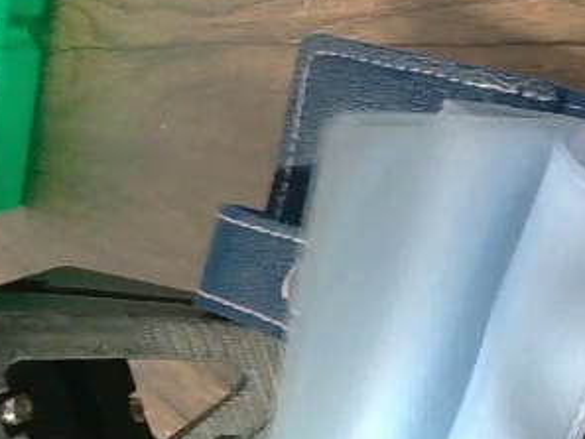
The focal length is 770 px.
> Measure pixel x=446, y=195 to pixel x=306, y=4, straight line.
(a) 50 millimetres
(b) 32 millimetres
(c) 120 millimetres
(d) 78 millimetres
c
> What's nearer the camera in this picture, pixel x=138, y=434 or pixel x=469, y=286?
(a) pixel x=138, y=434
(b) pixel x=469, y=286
b
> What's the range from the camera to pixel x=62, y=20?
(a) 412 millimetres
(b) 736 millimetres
a
